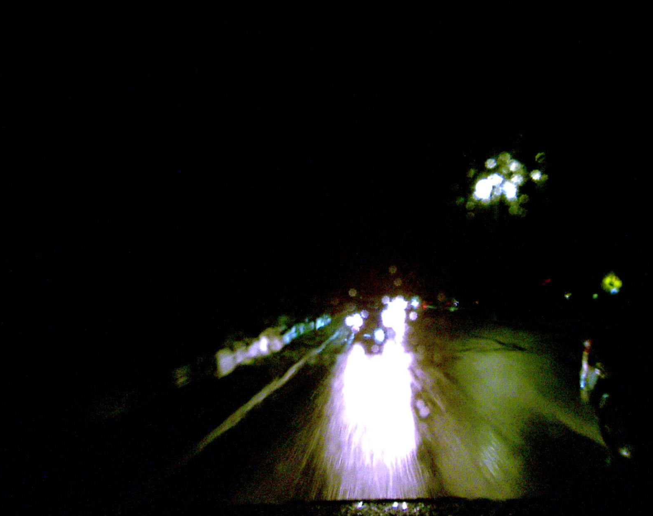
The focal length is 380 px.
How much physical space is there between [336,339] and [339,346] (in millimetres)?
2758

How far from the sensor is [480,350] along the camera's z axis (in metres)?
11.6

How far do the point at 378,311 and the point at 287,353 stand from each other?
21.1ft

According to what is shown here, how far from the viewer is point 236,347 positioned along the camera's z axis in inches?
313

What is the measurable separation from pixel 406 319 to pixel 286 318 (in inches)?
841

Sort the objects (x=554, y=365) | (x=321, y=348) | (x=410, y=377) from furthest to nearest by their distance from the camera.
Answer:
(x=321, y=348)
(x=554, y=365)
(x=410, y=377)

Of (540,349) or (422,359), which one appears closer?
(422,359)

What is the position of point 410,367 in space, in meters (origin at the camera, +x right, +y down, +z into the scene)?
(2.12, 2.74, 9.15)

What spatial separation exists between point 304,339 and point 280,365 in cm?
544

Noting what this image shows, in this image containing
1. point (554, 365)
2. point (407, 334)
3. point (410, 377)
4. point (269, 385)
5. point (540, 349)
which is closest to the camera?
point (269, 385)

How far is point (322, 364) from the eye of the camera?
10.2 meters

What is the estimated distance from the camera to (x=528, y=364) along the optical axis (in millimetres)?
8717

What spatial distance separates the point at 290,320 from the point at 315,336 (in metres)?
2.19

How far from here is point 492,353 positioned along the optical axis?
11.0 meters

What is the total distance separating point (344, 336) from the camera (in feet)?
59.9

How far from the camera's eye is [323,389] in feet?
23.7

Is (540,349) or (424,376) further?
(540,349)

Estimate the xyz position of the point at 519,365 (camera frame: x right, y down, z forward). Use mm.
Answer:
(4831, 2639, 8709)

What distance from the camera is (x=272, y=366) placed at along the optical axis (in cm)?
858

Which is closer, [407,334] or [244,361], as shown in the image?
[244,361]

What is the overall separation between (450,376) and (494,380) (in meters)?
0.97

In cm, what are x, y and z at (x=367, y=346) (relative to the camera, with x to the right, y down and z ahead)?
(152, 338, 1417)

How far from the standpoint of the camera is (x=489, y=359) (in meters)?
9.54
